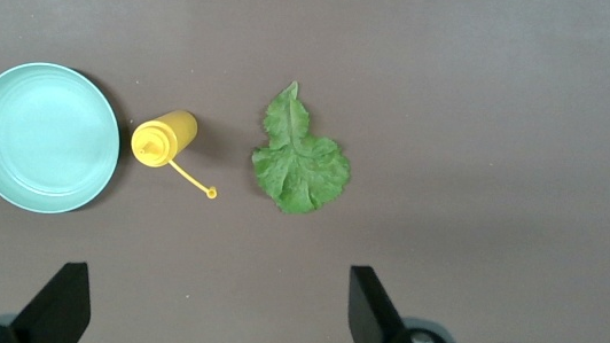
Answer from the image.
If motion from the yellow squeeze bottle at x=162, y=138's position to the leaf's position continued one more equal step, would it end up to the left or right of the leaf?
right
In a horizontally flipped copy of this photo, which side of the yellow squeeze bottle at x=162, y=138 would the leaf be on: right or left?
left
